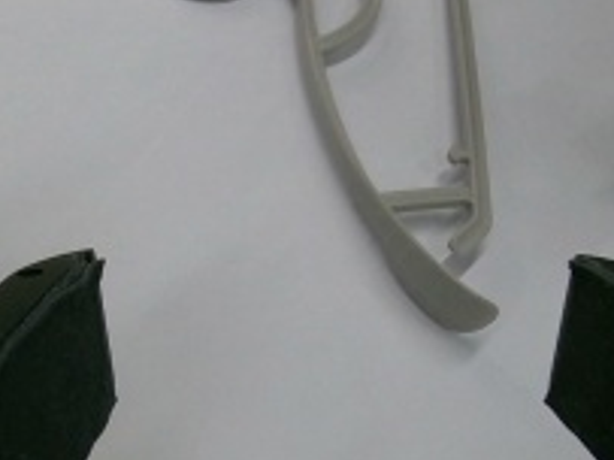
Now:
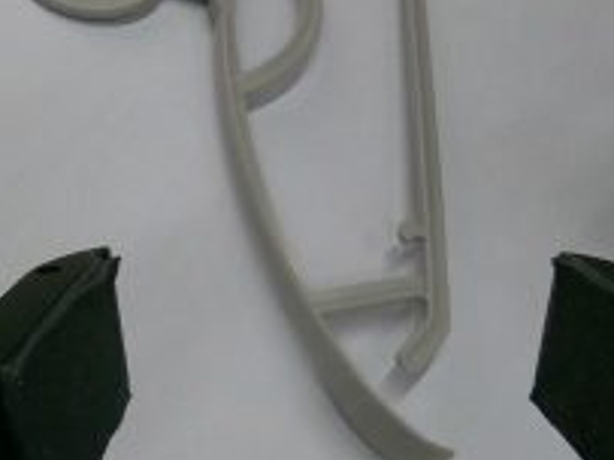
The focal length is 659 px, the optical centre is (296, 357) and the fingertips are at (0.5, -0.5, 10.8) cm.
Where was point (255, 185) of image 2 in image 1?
[333, 116]
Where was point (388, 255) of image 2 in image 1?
[440, 176]
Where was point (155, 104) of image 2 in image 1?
[251, 59]
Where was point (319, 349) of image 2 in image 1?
[387, 235]
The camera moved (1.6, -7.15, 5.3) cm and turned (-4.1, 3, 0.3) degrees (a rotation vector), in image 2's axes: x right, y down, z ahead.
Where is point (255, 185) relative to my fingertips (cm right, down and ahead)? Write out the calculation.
Same point in image 1: (333, 116)
Lens distortion: small
Corrected for the turn = (333, 116) rotated by (4.1, -3, -0.3) degrees = (298, 61)
Shift in y = 61 - 185 = -124 px
Pixels from centre = 61 - 357 = -296 px
Depth = (focal length · move down - pixels from centre · move ahead) / shift = (659 · (-7.15) - (-296) · 5.3) / (-124) = (-4711.85 - (-1568.8)) / (-124) = -3143.05 / (-124) = 25.3 cm
Right of the camera = (x - centre x) · depth / focal length = (255 - 296) · 25.3 / 659 = -1.6 cm
Down from the camera = (y - centre y) · depth / focal length = (185 - 357) · 25.3 / 659 = -6.6 cm
From the fingertips = (right, down, depth) - fingertips = (-1.6, -6.6, 25.3) - (0.5, -0.5, 10.8) = (-2.1, -6.1, 14.5) cm
Between the fingers? no
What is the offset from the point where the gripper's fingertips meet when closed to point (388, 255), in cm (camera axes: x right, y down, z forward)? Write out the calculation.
Same point in image 1: (440, 176)
Lens distortion: small
Corrected for the turn = (440, 176) rotated by (4.1, -3, -0.3) degrees = (406, 126)
Shift in y = 126 - 255 = -129 px
Pixels from centre = 126 - 357 = -231 px
Depth = (focal length · move down - pixels from centre · move ahead) / shift = (659 · (-7.15) - (-231) · 5.3) / (-129) = (-4711.85 - (-1224.3)) / (-129) = -3487.55 / (-129) = 27.0 cm
Right of the camera = (x - centre x) · depth / focal length = (388 - 296) · 27.0 / 659 = 3.8 cm
Down from the camera = (y - centre y) · depth / focal length = (255 - 357) · 27.0 / 659 = -4.2 cm
From the fingertips = (right, down, depth) - fingertips = (3.8, -4.2, 27.0) - (0.5, -0.5, 10.8) = (3.3, -3.7, 16.2) cm
Between the fingers? no
